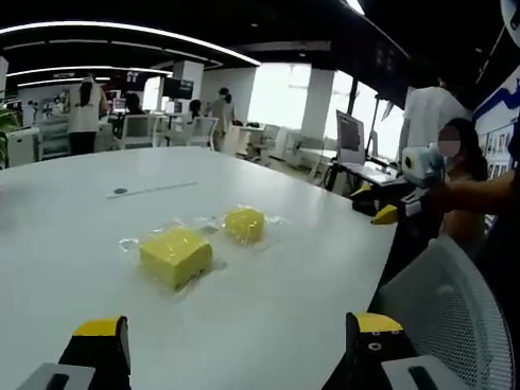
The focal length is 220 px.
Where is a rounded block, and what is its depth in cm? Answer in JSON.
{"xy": [244, 225], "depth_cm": 41.4}
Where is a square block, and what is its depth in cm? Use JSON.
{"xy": [176, 256], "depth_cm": 28.5}
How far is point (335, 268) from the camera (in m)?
0.380
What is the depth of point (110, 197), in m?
0.502
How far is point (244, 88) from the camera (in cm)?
549.5
